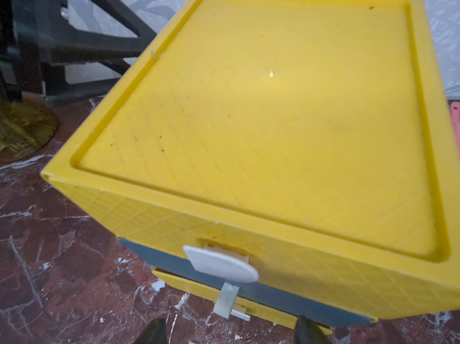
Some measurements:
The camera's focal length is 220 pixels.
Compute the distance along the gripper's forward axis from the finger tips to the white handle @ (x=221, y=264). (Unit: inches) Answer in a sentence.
Along the tool axis, the white handle @ (x=221, y=264) sits beyond the tool tip by 0.9 in.
